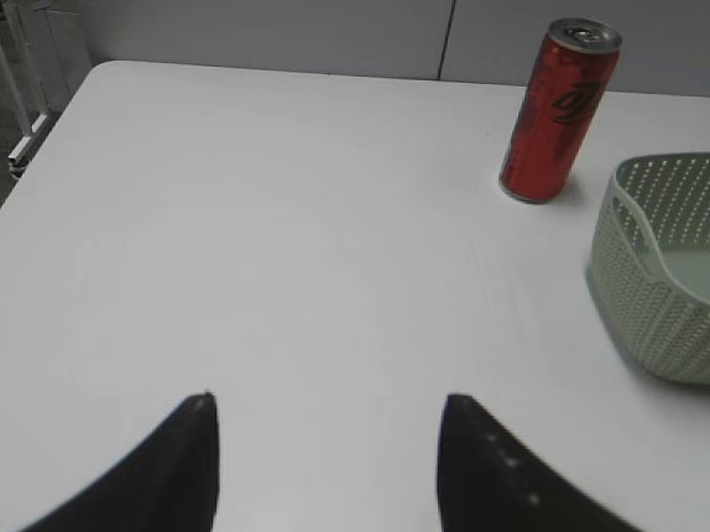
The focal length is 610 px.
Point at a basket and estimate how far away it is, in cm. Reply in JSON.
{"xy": [651, 248], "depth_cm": 39.8}
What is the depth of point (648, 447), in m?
0.390
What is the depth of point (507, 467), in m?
0.089
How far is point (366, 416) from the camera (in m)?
0.398
